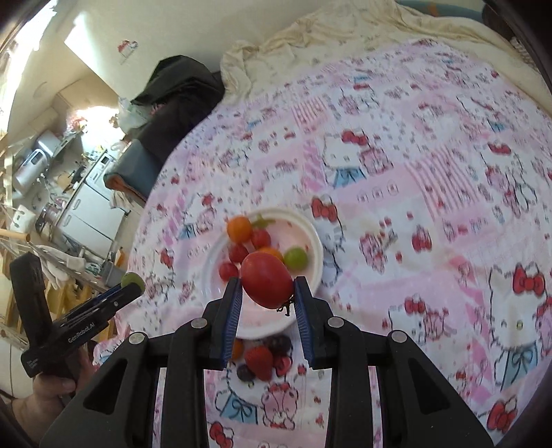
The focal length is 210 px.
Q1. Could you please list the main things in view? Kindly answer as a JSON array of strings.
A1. ["patterned bedding", "white plate", "round fruits", "black gripper fingers", "black fabric item", "cream fabric", "mirrors"]

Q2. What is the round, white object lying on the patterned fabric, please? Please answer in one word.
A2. Plate

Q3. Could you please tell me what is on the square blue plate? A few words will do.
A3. The plate is round and white; it holds fruit.

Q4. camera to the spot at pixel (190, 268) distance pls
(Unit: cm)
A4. 38.1 cm

